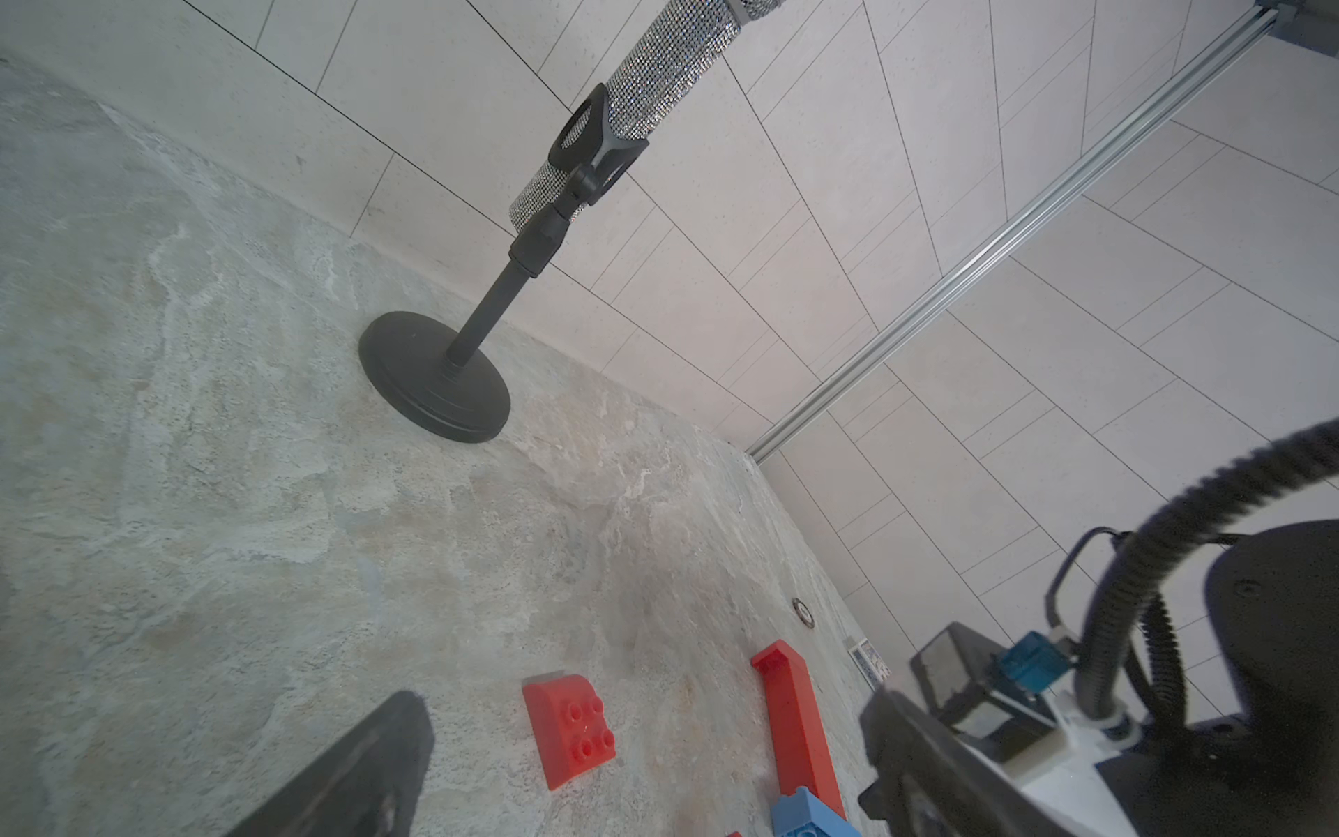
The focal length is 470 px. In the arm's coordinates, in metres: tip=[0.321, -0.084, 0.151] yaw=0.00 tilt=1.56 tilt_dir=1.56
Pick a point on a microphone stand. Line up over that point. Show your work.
Microphone stand: at (434, 376)
Spot straight below the gripper: below the image
Gap right in the image: about -0.093 m
Gap up in the image: about 0.237 m
Image right, in the arm's axes = (cos(yaw), sin(yaw)) = (cos(0.00), sin(0.00)) = (1.000, 0.000)
Image up, in the arm's axes = (-sin(yaw), cos(yaw)) = (0.000, 1.000)
Move = gap right * image right + gap up * image up = -0.093 * (1.000, 0.000) + 0.237 * (0.000, 1.000) = (-0.093, 0.237) m
Target = tip + move = (0.321, -0.084) + (-0.093, 0.237) = (0.228, 0.153) m
Length of the move = sqrt((-0.093)^2 + 0.237^2) = 0.255 m
Lined up to begin with (within 0.02 m)? 0.255 >= 0.02, so no
